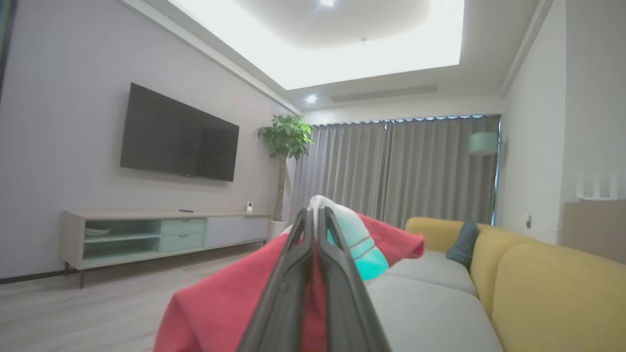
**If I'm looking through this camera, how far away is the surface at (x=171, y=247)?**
It's about 2.13 meters away.

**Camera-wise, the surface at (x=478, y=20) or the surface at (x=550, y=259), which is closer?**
the surface at (x=550, y=259)

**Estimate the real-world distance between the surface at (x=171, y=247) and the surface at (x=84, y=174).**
About 0.87 meters, straight-line.

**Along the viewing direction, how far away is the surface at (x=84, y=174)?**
Estimated at 1.81 meters.

